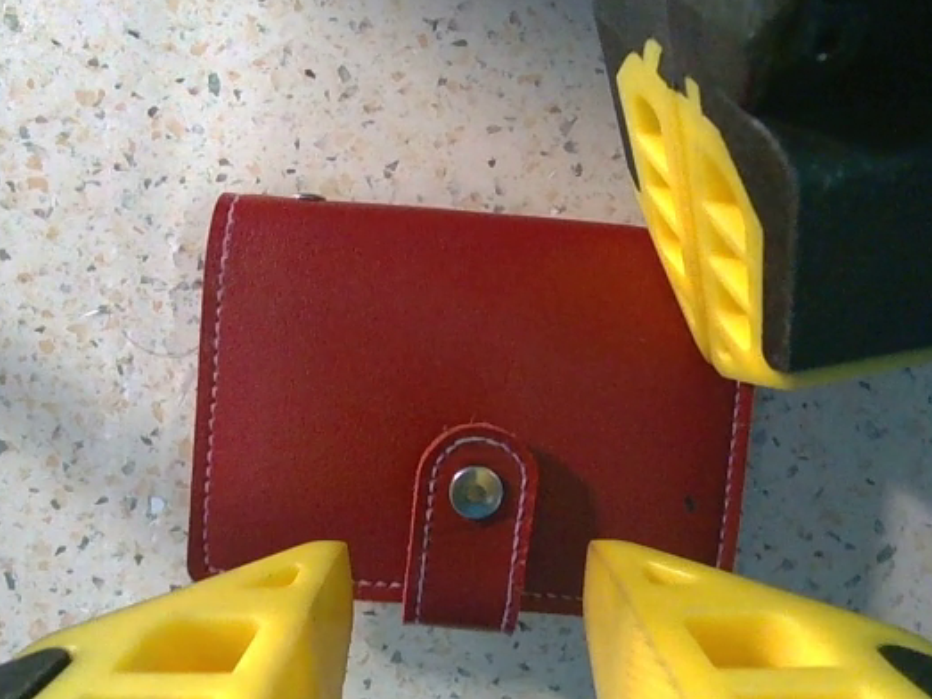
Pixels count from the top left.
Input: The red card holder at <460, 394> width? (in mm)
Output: 102 millimetres
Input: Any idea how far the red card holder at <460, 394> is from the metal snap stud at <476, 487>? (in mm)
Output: 17 millimetres
